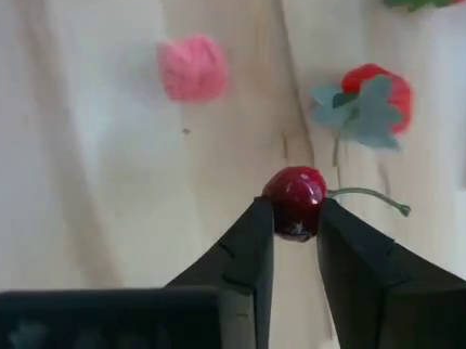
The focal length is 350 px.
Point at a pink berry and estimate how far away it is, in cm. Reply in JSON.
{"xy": [191, 67], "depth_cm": 14.7}
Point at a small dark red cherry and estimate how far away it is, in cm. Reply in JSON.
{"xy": [294, 202], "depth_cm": 10.3}
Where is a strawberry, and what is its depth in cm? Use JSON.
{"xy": [374, 97], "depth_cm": 14.5}
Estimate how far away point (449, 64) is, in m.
0.17
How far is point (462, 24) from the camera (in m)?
0.17
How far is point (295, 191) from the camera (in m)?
0.10
